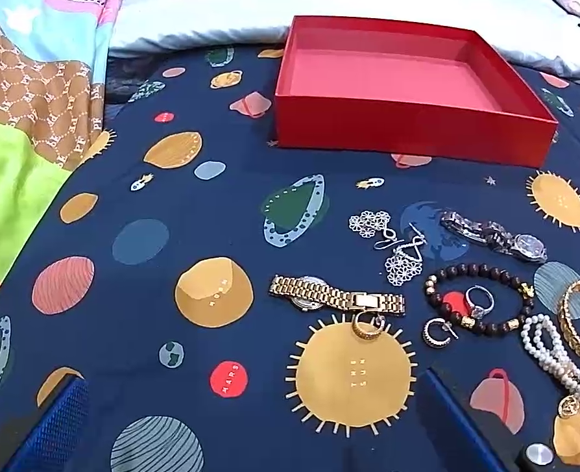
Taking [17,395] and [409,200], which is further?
[409,200]

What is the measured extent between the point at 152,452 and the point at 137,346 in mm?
63

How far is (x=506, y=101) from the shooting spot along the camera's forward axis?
0.364m

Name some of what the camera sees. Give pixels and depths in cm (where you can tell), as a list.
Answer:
- pearl strand (561,358)
- silver watch (496,234): 24.8 cm
- empty red box (405,95)
- gold hoop earring (439,332)
- dark bead bracelet (477,299)
- gold watch (334,294): 22.5 cm

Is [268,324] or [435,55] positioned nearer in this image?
[268,324]

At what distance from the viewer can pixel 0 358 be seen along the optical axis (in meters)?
0.193

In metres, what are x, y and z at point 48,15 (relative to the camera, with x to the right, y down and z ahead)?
(-0.339, -0.330, 0.439)

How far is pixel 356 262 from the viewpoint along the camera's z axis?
0.801 feet

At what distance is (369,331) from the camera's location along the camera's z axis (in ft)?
0.688

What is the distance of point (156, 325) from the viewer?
214mm

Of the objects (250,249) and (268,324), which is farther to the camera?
(250,249)

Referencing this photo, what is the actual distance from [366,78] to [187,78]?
208 mm

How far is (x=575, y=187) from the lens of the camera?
29.3 cm

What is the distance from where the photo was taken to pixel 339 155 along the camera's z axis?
31.5 cm

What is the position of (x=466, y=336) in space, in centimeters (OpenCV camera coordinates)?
(10.1, 5.5, 20.7)

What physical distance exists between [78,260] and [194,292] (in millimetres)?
92

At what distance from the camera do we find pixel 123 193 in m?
0.294

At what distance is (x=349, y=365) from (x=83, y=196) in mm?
243
